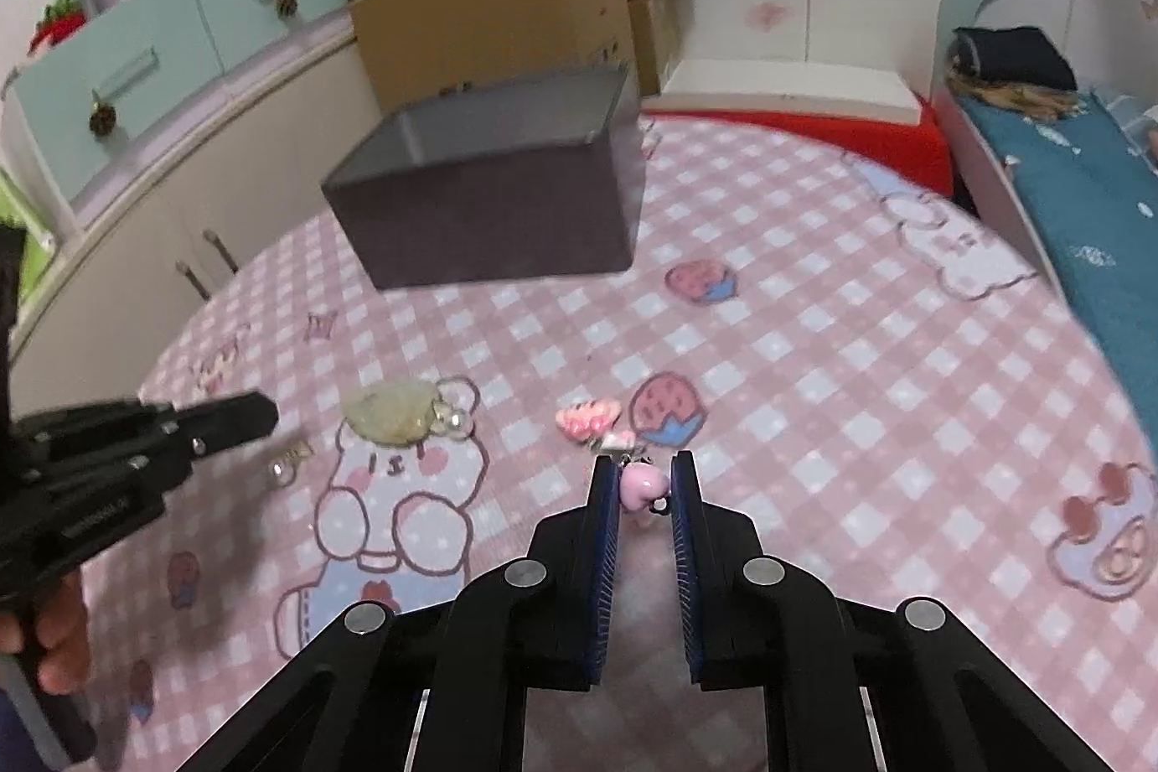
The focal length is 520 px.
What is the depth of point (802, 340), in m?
0.20
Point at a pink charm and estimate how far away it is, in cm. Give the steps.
Position in the image: (581, 422)
Edges: (562, 429), (621, 410)
Apparent size = √((621 - 562)² + (429 - 410)²) = 62 px
Physical size ≈ 2.2 cm
Distance from the camera = focal length × physical size / apparent size = 520 × 2.2 / 62 = 18.5 cm
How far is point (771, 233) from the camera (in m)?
0.24
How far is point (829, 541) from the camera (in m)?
0.14
